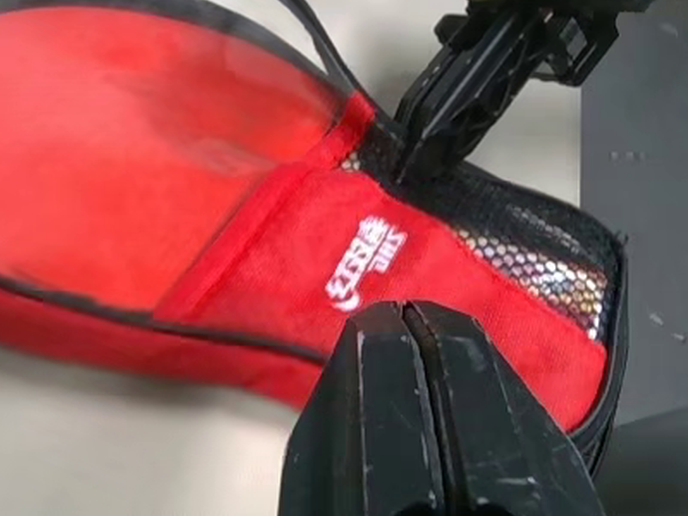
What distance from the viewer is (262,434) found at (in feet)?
0.61

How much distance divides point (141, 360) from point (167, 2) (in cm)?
16.0

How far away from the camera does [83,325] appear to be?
17.9 cm

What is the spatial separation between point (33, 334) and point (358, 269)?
0.10m

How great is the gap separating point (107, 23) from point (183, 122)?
5.9 cm

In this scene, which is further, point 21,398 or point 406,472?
point 21,398

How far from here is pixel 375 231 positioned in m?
0.22

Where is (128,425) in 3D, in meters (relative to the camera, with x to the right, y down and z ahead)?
(-0.057, 0.044, 0.178)

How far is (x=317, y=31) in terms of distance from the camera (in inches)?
11.34

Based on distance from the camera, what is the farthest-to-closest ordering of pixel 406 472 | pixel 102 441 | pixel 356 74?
pixel 356 74
pixel 102 441
pixel 406 472

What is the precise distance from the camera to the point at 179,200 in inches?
8.46

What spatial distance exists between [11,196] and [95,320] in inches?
2.05

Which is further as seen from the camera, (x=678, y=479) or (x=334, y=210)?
(x=678, y=479)

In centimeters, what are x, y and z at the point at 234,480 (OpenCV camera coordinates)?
(-2.9, 5.8, 17.7)

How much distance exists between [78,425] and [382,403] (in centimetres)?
13.3

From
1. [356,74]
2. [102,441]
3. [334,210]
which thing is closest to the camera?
[102,441]

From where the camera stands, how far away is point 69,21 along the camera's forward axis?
25.5cm

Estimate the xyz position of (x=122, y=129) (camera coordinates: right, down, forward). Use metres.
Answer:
(-0.074, -0.043, 0.229)

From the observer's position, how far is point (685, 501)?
1.127 ft

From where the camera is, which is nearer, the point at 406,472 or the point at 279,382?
the point at 406,472

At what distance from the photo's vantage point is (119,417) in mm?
179

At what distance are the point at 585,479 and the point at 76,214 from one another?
0.18m

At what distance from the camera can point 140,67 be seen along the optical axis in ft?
0.83
